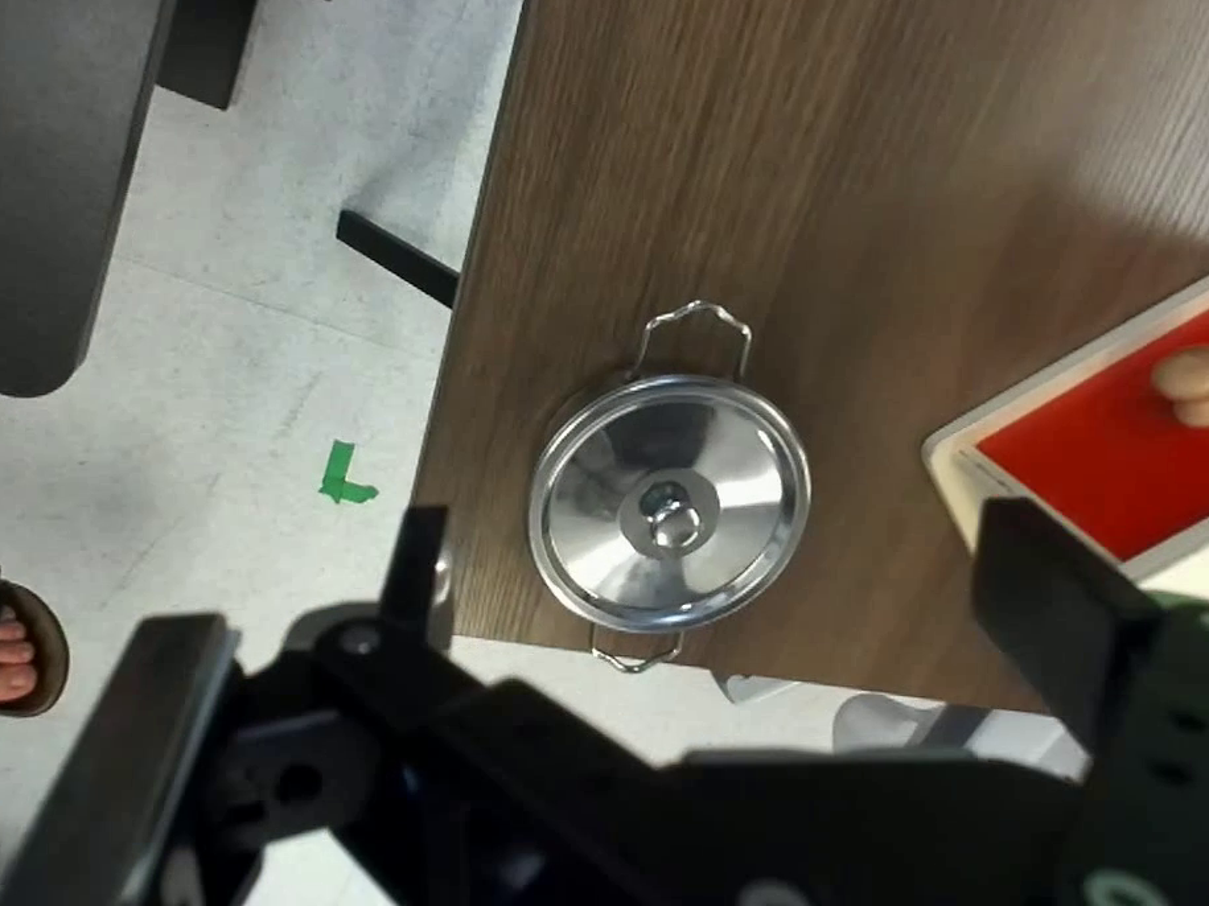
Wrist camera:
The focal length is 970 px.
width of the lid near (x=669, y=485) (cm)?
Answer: 9.3 centimeters
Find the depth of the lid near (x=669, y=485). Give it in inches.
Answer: 12.6 inches
